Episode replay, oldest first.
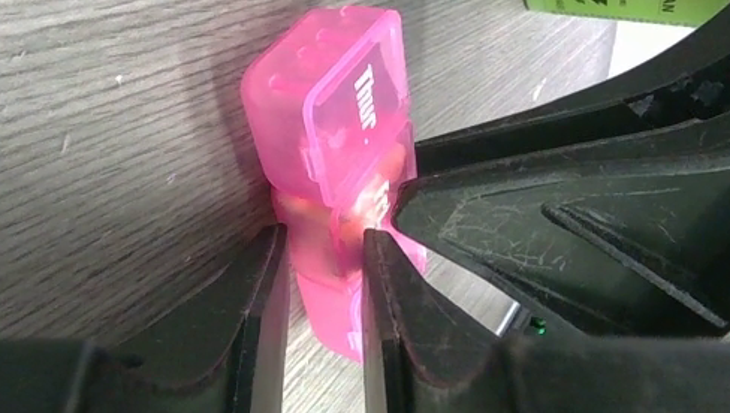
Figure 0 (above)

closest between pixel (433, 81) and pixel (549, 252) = pixel (549, 252)
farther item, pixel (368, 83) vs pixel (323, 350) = pixel (323, 350)
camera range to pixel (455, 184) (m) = 0.149
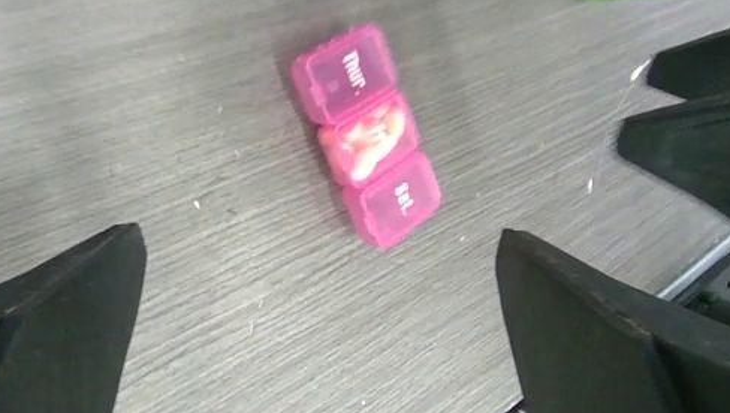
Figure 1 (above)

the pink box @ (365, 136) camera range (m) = 0.257
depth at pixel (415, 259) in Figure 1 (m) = 0.314
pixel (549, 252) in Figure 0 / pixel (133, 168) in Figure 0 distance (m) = 0.097
